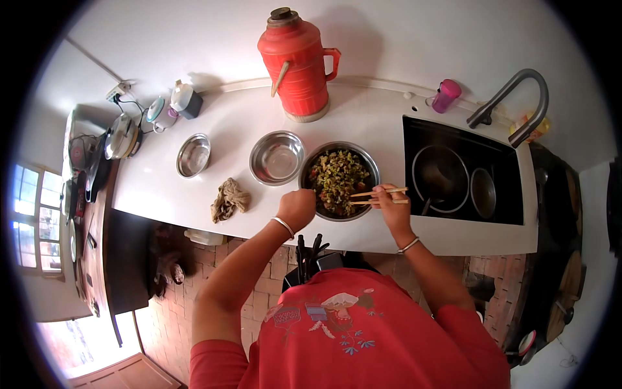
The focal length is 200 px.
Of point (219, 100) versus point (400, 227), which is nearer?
point (400, 227)

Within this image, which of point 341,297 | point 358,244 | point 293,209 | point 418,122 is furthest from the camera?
point 418,122

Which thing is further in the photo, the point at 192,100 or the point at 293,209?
the point at 192,100

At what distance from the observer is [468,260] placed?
113.0 centimetres

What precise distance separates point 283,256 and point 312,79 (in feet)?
3.718

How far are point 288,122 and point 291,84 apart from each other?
17.8cm

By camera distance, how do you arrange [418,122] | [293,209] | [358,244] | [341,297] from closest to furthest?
1. [341,297]
2. [293,209]
3. [358,244]
4. [418,122]

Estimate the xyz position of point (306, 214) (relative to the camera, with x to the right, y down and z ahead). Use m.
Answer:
(-0.025, 0.014, 0.399)

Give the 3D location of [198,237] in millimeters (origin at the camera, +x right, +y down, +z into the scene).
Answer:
(-780, 192, 1105)

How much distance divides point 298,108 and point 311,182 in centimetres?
23.1

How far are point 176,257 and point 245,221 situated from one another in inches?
50.06

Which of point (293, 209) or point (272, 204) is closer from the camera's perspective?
point (293, 209)

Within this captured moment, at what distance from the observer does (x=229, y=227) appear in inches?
26.90

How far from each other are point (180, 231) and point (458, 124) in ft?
6.419

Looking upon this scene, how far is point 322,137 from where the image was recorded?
59.8 centimetres

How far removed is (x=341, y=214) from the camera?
54.0 centimetres

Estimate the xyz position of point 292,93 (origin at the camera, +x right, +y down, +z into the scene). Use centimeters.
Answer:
(-7.4, -31.4, 48.3)

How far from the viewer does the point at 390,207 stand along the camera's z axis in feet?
1.311

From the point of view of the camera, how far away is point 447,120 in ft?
1.922

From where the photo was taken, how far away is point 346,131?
1.987 feet

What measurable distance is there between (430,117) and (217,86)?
0.857m

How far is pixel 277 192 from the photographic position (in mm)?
572

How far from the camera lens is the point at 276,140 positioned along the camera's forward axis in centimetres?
55.5
